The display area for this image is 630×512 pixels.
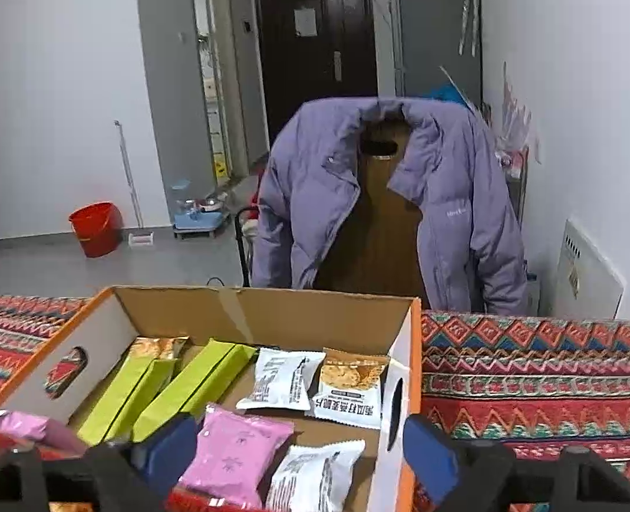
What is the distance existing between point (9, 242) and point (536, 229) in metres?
3.765

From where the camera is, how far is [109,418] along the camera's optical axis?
1.045 ft

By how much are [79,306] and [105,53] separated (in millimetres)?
2432

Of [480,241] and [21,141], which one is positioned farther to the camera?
[21,141]

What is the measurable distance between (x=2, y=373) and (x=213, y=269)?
1.935m

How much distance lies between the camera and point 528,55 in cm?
149.0

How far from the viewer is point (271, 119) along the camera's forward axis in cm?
456.0

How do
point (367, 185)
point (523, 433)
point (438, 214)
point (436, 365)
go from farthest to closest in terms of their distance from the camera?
point (367, 185) > point (438, 214) > point (436, 365) > point (523, 433)

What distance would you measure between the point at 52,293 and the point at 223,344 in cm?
234.5

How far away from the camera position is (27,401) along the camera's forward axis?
307 mm

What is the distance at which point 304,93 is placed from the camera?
172.37 inches

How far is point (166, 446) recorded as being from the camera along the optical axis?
0.328 ft

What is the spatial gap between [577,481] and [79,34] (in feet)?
10.079

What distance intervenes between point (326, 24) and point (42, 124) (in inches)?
112.44

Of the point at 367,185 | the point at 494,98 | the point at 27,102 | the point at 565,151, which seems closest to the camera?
the point at 367,185

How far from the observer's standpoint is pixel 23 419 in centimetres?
25.6

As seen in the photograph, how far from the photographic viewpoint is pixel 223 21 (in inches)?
138.31

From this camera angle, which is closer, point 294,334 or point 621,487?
point 621,487

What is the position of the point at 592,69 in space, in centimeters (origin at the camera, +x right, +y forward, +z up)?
(74.4, 93.8, 53.4)

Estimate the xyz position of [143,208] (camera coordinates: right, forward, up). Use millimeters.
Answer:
(-1133, 2763, 339)

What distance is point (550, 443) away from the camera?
0.293m

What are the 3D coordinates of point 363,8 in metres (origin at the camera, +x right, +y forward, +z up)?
(0.498, 3.906, 2.514)

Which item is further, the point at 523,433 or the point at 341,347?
the point at 341,347
